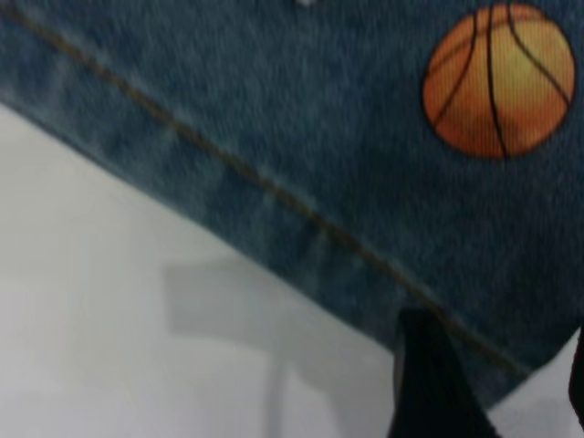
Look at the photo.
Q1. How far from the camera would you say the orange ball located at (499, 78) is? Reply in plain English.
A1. The camera is 108 mm from the orange ball located at (499, 78).

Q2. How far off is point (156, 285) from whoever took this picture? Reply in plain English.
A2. Roughly 136 mm.

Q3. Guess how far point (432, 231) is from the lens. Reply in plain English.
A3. Roughly 121 mm from the viewpoint.

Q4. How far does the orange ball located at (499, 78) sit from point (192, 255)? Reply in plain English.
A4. Just about 77 mm.

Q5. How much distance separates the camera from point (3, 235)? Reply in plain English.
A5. About 130 mm from the camera.

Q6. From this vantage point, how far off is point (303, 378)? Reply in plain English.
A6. 150 mm.

